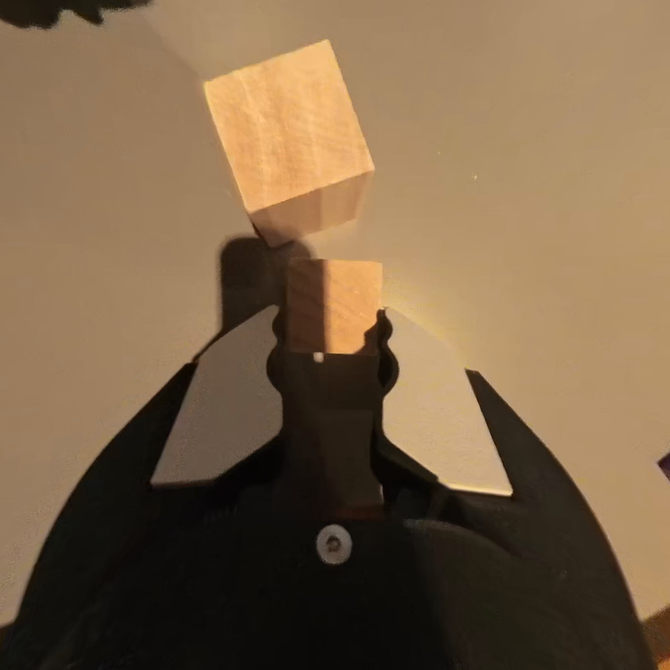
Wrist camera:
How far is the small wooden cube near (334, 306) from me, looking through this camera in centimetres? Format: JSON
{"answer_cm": 12.5}
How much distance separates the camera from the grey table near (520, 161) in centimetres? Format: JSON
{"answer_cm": 16.6}
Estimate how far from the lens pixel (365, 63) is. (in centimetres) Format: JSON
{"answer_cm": 16.1}
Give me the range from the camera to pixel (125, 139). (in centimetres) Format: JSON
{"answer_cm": 15.7}
